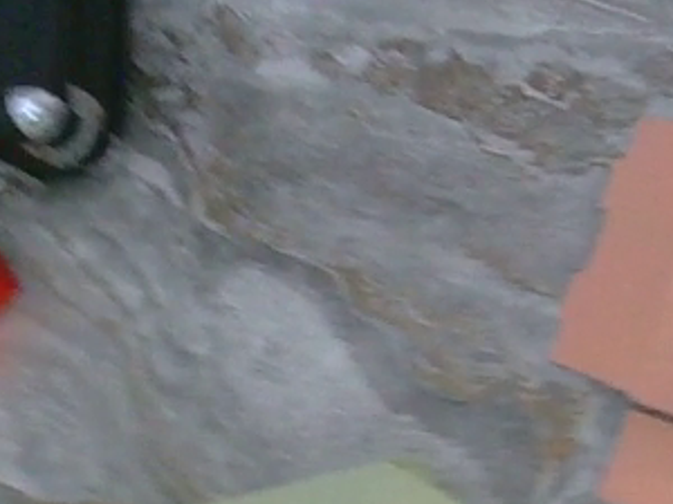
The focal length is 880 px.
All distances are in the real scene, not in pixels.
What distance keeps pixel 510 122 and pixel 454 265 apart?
0.06 meters

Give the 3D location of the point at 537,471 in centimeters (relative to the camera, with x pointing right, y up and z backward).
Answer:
(7.4, -8.1, -31.6)

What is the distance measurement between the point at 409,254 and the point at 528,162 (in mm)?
60

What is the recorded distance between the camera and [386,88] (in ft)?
1.27

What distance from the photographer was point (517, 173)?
0.35 metres

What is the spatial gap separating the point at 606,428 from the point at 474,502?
0.185 feet

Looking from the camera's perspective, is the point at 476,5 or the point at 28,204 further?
the point at 28,204

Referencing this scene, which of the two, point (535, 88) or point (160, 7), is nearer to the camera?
point (535, 88)

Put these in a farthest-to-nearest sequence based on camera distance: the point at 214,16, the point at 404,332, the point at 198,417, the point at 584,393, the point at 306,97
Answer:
1. the point at 214,16
2. the point at 306,97
3. the point at 198,417
4. the point at 404,332
5. the point at 584,393

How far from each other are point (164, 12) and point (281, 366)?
194 mm

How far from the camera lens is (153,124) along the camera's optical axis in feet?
1.41

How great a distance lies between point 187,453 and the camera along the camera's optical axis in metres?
0.37

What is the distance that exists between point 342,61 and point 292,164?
5.1cm

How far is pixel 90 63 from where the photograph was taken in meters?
0.41

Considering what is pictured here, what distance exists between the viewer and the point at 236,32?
42.7 cm

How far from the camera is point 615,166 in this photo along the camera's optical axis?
1.084 ft

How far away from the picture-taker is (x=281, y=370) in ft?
1.21

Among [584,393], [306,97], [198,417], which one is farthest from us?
[306,97]

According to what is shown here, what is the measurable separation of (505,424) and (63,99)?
22.8 centimetres

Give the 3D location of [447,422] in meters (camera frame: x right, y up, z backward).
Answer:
(0.043, -0.066, -0.334)

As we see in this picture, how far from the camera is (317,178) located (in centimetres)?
38.8

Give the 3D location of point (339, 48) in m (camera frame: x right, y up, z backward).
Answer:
(0.002, 0.090, -0.402)

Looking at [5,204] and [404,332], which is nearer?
[404,332]
